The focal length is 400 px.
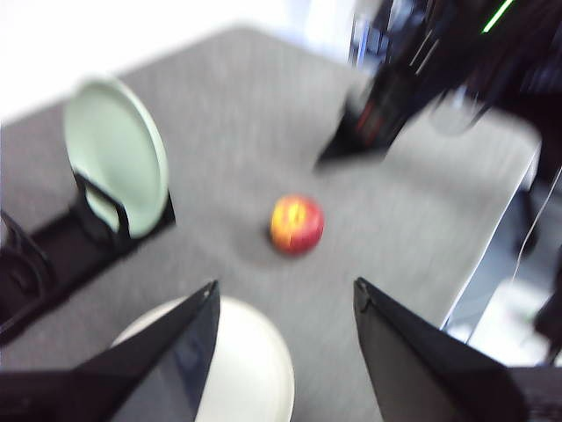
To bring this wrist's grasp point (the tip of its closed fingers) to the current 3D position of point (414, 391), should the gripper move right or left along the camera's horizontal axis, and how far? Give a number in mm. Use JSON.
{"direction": "right", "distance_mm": 21}

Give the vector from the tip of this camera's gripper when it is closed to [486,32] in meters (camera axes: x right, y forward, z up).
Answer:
(0.155, 0.178, 0.166)

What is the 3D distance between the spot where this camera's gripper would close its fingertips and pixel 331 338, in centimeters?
36.3

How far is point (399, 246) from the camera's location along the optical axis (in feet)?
1.872

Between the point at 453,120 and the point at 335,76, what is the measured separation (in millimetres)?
267

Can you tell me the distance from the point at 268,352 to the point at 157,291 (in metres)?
0.165

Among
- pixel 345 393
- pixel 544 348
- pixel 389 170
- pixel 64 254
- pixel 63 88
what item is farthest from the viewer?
pixel 63 88

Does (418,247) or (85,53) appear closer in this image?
(418,247)

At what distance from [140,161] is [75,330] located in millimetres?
214

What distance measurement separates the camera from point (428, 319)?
0.494 meters

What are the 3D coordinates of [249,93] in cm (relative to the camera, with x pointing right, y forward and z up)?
(-7.8, 82.6, 24.4)

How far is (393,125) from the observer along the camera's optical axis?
0.378m

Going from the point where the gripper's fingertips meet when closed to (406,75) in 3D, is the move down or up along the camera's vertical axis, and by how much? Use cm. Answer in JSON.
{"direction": "up", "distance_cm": 14.7}

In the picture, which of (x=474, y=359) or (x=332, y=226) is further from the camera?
(x=332, y=226)

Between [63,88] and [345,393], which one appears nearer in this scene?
[345,393]

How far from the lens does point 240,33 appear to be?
100.2 centimetres

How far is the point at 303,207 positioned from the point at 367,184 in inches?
6.99

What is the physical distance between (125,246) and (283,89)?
0.485 m

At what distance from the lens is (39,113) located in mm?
744

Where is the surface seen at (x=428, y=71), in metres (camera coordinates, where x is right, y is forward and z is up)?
(0.119, 0.340, 0.119)

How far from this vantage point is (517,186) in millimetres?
672

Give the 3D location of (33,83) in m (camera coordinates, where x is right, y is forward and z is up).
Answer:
(-0.464, 0.733, 0.234)

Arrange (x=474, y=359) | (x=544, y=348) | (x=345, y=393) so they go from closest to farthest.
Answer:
(x=474, y=359)
(x=345, y=393)
(x=544, y=348)

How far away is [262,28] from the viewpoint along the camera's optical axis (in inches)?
40.48

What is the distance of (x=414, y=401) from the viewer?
0.065 m

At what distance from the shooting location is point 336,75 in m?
0.890

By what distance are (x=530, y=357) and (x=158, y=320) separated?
52.9 centimetres
